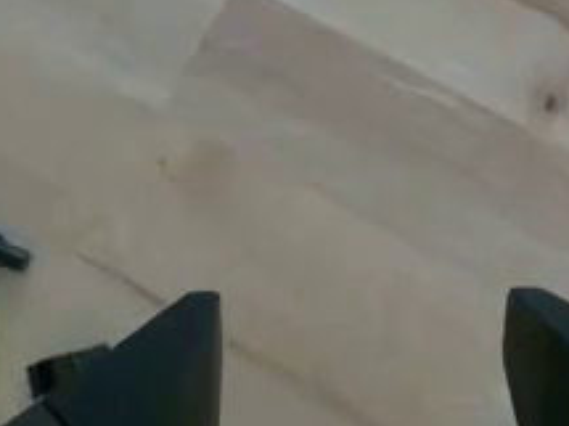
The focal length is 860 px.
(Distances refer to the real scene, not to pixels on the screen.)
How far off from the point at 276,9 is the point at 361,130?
4.2cm

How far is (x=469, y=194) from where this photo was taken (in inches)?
9.28

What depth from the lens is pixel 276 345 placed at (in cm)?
22.9

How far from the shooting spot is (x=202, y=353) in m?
0.09

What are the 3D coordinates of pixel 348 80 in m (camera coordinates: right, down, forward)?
(0.018, -0.037, 0.239)

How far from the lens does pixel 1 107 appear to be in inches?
9.30

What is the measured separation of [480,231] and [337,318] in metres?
0.05

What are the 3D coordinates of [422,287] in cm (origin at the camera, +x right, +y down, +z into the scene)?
(3.7, 2.0, 23.2)

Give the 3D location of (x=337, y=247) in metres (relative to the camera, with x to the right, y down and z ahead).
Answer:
(0.014, 0.009, 0.233)

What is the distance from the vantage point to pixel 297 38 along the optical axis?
9.47 inches

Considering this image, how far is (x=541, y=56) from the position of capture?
24.1 cm

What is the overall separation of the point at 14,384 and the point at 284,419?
71 mm

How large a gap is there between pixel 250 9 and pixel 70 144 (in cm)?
6.2

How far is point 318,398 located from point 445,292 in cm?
4.4

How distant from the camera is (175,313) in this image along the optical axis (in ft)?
0.32

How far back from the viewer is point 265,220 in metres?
0.23

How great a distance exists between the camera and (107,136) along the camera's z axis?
0.773 ft

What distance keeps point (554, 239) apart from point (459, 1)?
72 mm
